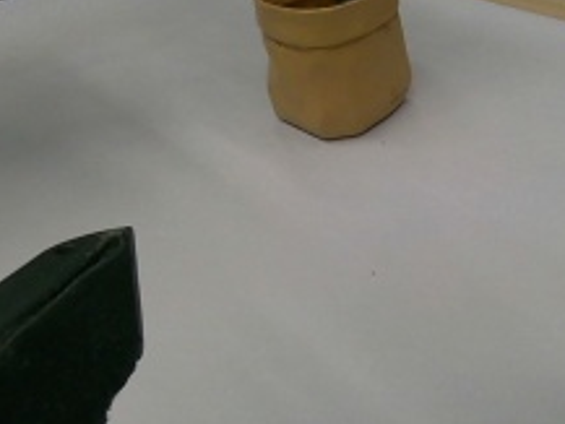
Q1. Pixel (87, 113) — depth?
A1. 392 mm

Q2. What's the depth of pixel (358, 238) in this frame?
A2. 261 mm

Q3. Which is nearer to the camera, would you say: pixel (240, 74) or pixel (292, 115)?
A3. pixel (292, 115)

